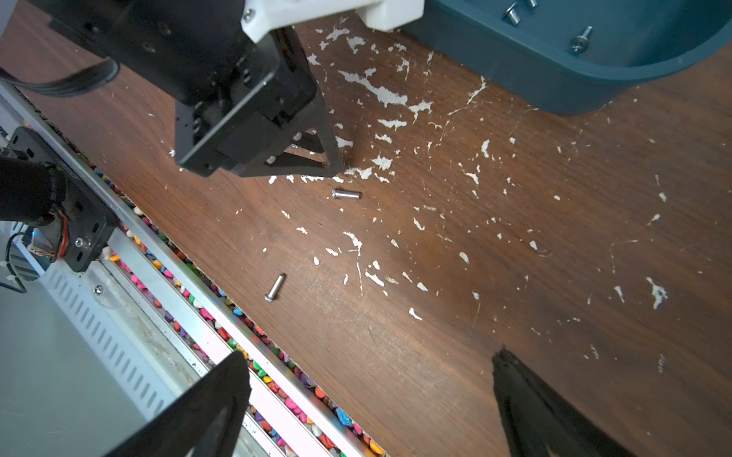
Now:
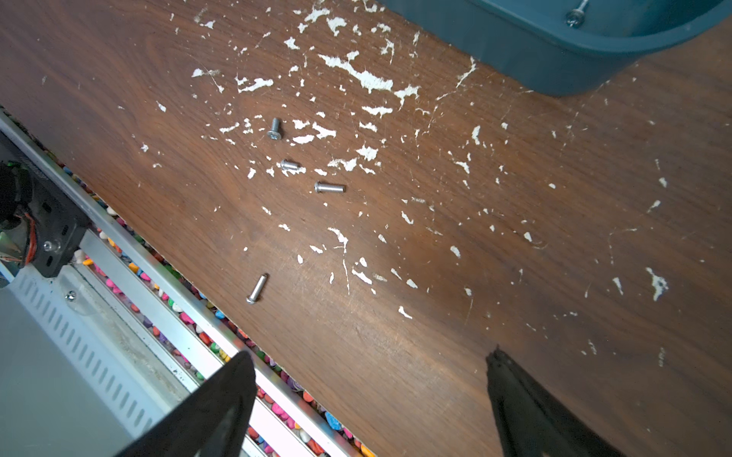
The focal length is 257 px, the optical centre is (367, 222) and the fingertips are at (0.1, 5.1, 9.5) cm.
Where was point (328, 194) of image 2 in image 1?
[344, 200]
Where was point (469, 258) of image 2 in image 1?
[477, 264]
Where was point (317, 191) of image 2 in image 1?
[334, 197]
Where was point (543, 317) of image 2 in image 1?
[547, 322]
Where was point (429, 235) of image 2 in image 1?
[439, 241]
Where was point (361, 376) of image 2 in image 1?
[372, 373]
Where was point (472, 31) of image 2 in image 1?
[483, 54]
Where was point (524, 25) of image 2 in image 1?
[532, 53]
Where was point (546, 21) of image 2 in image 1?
[551, 50]
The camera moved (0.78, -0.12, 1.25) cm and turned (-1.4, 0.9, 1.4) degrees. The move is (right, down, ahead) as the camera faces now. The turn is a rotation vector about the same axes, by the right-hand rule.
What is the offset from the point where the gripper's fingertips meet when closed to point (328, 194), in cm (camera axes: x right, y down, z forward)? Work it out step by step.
In image 1: (344, 200)
Lens distortion: small
Corrected for the turn = (344, 200) rotated by (1.4, -0.9, -1.4) degrees = (339, 194)
Parallax in x = 339 - 328 = 11 px
Pixels from centre = 339 - 367 = -28 px
Depth = (focal length × move right - pixels from centre × move ahead) / parallax = (257 × 0.78 - (-28) × 1.25) / 11 = (200.46 - (-35)) / 11 = 235.46 / 11 = 21.4 cm
Right of the camera = (x - centre x) × depth / focal length = (328 - 367) × 21.4 / 257 = -3.2 cm
Down from the camera = (y - centre y) × depth / focal length = (194 - 222) × 21.4 / 257 = -2.3 cm
From the fingertips = (right, down, depth) - fingertips = (-3.2, -2.3, 21.4) - (0.1, 5.1, 9.5) = (-3.3, -7.4, 11.9) cm
Would closing now pinch that exact spot? no
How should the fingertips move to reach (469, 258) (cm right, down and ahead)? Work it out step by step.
In image 1: (477, 264)
Lens distortion: small
Corrected for the turn = (477, 264) rotated by (1.4, -0.9, -1.4) degrees = (473, 255)
Parallax in x = 473 - 469 = 4 px, too small to triangulate
Depth ≈ 18.1 cm
Right of the camera = (x - centre x) × depth / focal length = (469 - 367) × 18.1 / 257 = 7.2 cm
Down from the camera = (y - centre y) × depth / focal length = (258 - 222) × 18.1 / 257 = 2.5 cm
From the fingertips = (right, down, depth) - fingertips = (7.2, 2.5, 18.1) - (0.1, 5.1, 9.5) = (7.1, -2.6, 8.6) cm
Would closing now pinch that exact spot? no
